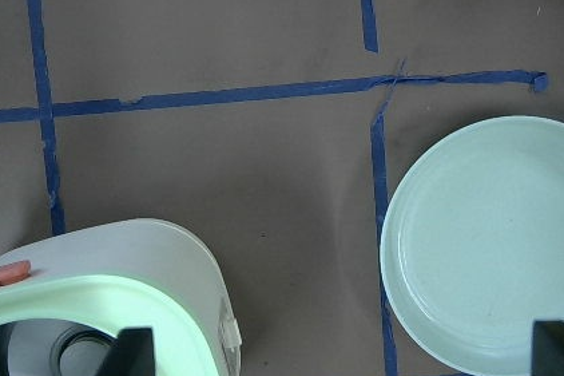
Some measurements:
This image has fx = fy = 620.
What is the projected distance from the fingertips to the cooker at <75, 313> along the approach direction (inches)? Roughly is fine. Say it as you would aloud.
five inches
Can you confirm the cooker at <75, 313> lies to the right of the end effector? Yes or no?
no
